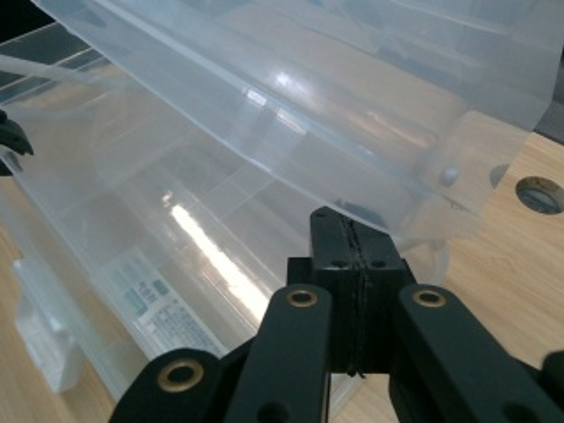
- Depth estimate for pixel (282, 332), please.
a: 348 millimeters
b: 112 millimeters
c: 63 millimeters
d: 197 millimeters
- c
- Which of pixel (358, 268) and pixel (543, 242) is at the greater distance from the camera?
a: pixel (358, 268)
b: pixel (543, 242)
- b
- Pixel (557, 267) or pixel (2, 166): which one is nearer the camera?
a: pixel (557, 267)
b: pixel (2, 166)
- b
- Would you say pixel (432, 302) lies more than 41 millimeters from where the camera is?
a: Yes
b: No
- a
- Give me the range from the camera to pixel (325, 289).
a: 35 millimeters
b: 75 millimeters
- b
